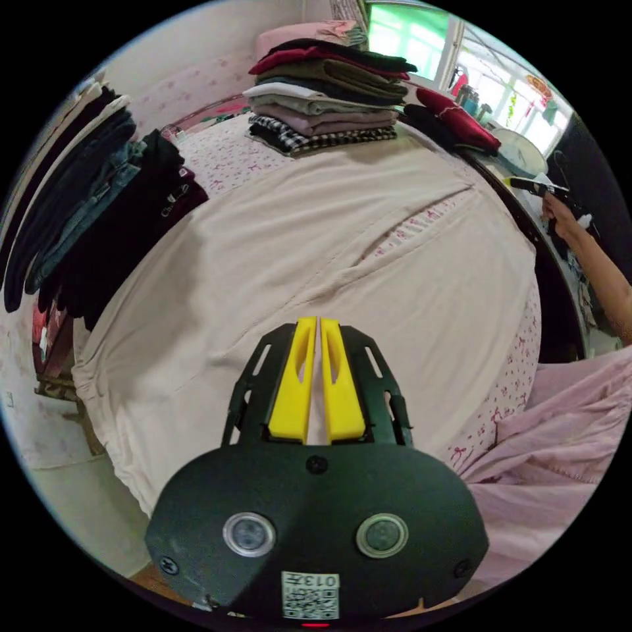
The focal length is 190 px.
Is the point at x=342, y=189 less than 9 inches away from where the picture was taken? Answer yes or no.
No.
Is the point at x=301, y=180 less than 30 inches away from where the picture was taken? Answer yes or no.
Yes.
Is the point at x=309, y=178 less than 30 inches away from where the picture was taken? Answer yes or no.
Yes.
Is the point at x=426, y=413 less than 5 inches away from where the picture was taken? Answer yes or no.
No.
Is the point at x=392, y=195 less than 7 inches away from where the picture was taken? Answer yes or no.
No.
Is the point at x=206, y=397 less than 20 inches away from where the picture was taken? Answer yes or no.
Yes.
